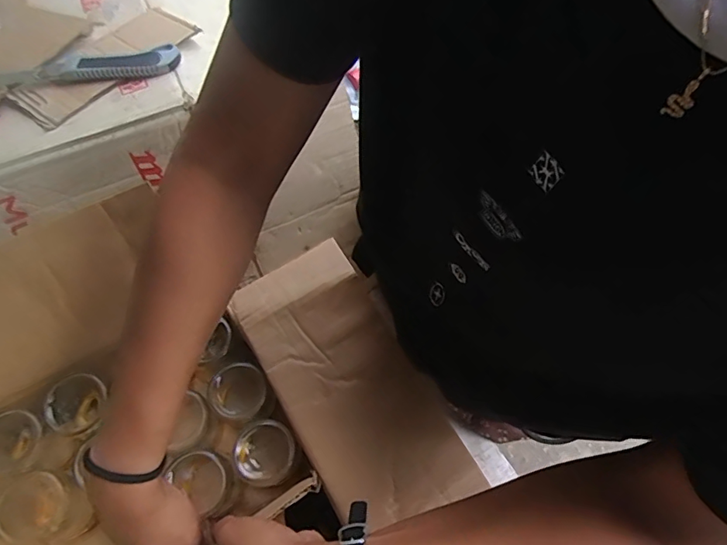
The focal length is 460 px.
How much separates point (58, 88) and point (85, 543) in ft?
1.54

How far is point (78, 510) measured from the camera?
17.66 inches

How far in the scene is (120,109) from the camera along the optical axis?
1.639ft

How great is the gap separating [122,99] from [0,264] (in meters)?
0.22

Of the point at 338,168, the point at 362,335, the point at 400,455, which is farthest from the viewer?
the point at 338,168

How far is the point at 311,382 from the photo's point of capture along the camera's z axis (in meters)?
0.45

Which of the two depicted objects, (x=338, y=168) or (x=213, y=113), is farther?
(x=338, y=168)

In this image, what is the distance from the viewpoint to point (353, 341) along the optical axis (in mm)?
465

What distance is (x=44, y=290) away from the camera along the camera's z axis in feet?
1.31

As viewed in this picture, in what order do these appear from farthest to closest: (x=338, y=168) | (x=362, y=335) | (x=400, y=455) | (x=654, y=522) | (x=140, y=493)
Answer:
(x=338, y=168) > (x=362, y=335) > (x=400, y=455) > (x=140, y=493) > (x=654, y=522)

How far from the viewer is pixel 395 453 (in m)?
0.42

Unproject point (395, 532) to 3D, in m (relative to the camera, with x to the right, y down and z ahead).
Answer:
(0.022, 0.178, 0.316)

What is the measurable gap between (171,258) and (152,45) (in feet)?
1.21

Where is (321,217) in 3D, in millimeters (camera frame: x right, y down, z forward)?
(-56, -74, 618)

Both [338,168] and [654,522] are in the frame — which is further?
[338,168]

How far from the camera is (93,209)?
409 mm

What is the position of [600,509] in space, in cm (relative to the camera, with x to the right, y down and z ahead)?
(14.7, 14.6, 28.1)

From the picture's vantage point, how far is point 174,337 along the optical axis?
12.12 inches

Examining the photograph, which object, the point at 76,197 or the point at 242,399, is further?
the point at 76,197

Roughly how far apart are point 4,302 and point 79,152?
0.567ft

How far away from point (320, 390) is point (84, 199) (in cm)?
32.7

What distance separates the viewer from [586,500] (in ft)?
0.95

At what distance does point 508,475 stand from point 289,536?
397 millimetres
